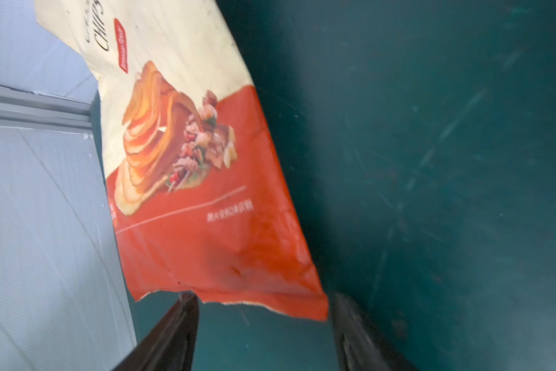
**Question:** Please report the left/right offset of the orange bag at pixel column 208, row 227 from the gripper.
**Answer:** The arm's lateral step to align the jaws with the orange bag at pixel column 208, row 227 is 2.9 cm left.

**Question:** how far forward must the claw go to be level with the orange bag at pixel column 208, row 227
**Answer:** The forward offset of the orange bag at pixel column 208, row 227 from the gripper's fingertips along the gripper's pointing direction is 2.5 cm.

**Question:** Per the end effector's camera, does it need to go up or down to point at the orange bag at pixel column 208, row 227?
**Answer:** In the camera picture, the jaws need to travel toward the orange bag at pixel column 208, row 227 by going up.

